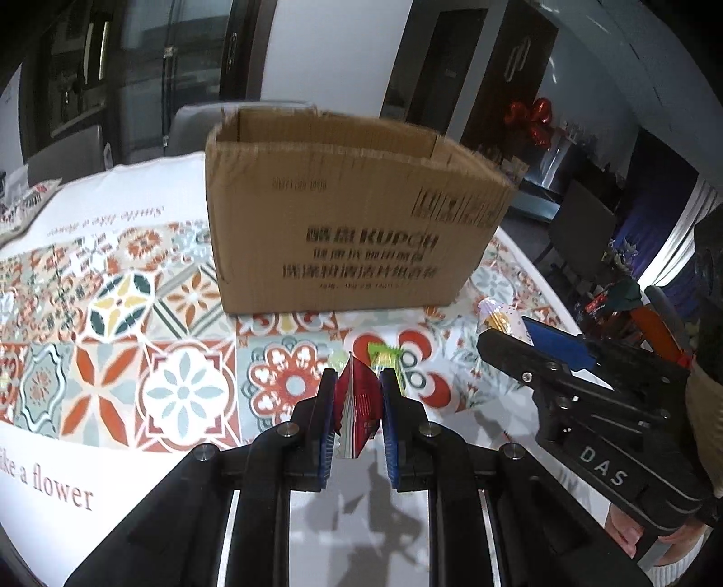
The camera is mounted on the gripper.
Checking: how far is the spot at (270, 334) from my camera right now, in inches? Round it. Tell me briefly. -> From where the picture was taken, the spot at (270, 334) is about 9 inches away.
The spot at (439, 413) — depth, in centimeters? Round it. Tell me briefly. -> Seen from the camera, the spot at (439, 413) lies at a depth of 21 centimeters.
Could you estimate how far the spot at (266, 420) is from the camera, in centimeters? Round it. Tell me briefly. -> Relative to the camera, the spot at (266, 420) sits at a depth of 18 centimeters.
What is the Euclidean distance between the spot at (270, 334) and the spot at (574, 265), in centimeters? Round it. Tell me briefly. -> The estimated distance from the spot at (574, 265) to the spot at (270, 334) is 157 centimeters.
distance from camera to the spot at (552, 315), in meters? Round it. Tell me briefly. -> In this image, the depth of the spot at (552, 315) is roughly 0.34 meters.
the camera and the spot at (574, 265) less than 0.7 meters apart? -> No.
